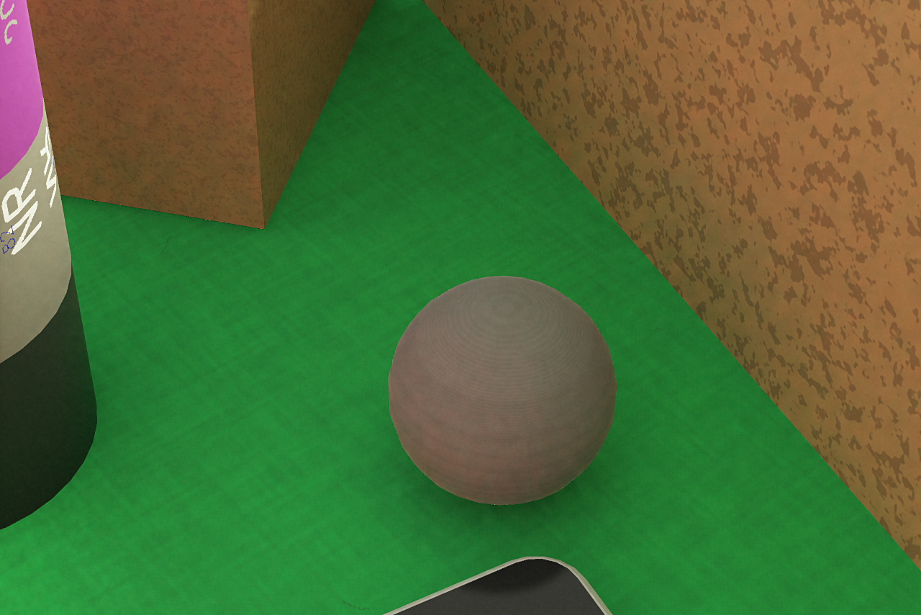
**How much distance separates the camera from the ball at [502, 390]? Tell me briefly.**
Roughly 12.4 in from the viewpoint.

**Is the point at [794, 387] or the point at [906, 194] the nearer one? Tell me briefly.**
Going with the point at [906, 194].

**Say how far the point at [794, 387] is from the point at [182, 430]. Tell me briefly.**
I get 4.8 in.

